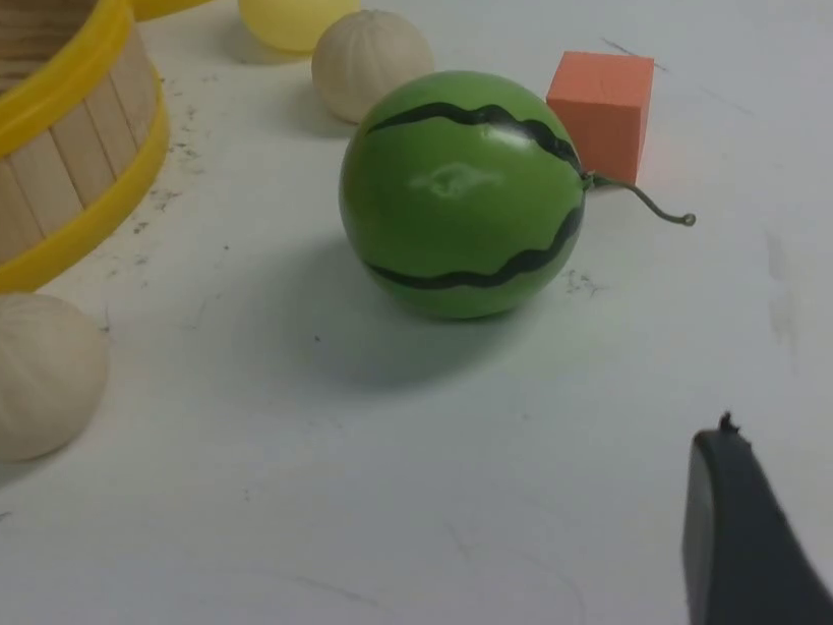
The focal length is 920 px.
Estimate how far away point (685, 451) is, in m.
0.255
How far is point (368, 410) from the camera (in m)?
0.274
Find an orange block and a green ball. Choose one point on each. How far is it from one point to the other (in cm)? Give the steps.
Orange block: pixel (598, 99), depth ~ 31.7 cm
Green ball: pixel (463, 180), depth ~ 24.7 cm
Offset across the image ~ 5.8 cm
Depth offset = 31.7 - 24.7 = 7.0 cm
Total distance = sqrt(offset across the image**2 + depth offset**2) = sqrt(5.8**2 + 7.0**2) = 9.1 cm
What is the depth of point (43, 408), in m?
0.256
